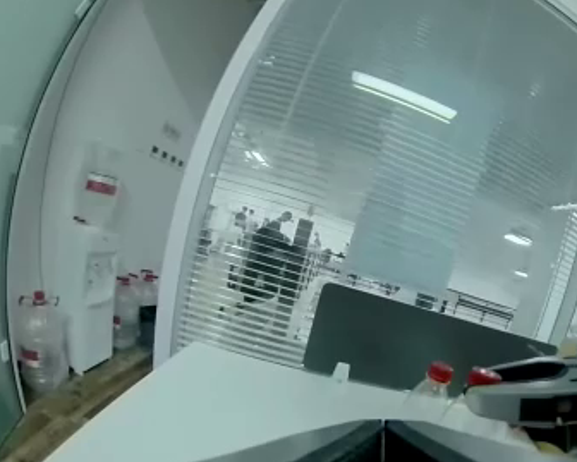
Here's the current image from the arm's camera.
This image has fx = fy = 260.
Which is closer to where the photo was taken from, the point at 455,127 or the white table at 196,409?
Going with the white table at 196,409.

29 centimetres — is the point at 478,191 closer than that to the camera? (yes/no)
no

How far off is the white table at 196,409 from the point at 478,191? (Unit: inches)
Close to 34.5 inches.

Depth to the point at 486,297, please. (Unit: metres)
That's 0.603 metres.

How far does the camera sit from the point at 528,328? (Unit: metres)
Maybe 0.557 metres.

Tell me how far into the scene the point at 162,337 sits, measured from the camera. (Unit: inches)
Somewhere near 27.7 inches.

